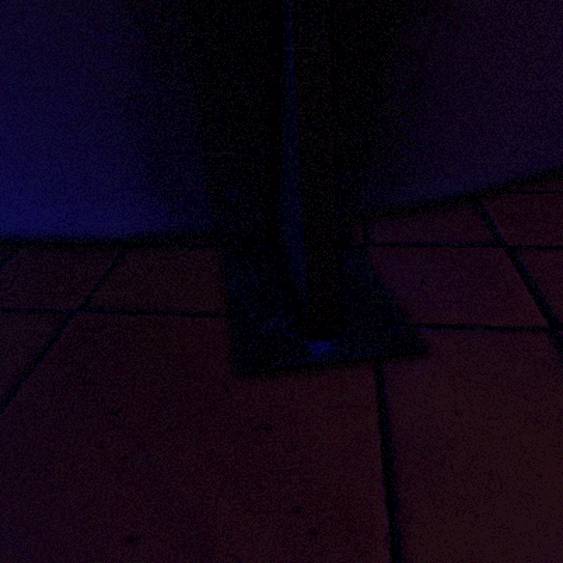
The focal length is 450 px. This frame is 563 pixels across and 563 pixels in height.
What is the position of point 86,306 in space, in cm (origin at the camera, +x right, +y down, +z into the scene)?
(-62, 8, 136)

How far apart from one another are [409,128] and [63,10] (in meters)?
1.02

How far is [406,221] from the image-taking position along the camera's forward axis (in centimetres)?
177

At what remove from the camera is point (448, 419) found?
0.96m

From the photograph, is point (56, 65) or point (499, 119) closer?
point (56, 65)

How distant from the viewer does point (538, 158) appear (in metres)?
1.91

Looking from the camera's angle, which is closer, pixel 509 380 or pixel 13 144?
pixel 509 380

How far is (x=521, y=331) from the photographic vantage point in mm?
1206

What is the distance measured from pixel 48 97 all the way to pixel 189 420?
0.97 metres

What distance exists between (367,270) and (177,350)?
65cm

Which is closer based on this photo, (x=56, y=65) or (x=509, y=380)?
(x=509, y=380)

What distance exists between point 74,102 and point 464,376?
1.25 m

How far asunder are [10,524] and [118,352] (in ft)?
1.63

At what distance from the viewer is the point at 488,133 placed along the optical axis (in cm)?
162

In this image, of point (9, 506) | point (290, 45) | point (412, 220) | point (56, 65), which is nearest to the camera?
point (9, 506)

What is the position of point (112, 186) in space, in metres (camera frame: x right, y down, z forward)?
(-0.56, -0.31, 1.47)

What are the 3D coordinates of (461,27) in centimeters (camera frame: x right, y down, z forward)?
(46, -66, 133)

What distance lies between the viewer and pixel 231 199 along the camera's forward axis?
57.1 inches

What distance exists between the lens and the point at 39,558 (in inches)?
27.3

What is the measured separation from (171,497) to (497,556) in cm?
56

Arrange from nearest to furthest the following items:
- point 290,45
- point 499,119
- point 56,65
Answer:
1. point 290,45
2. point 56,65
3. point 499,119

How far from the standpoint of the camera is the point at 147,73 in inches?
48.3

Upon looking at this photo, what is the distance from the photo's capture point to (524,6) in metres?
1.34
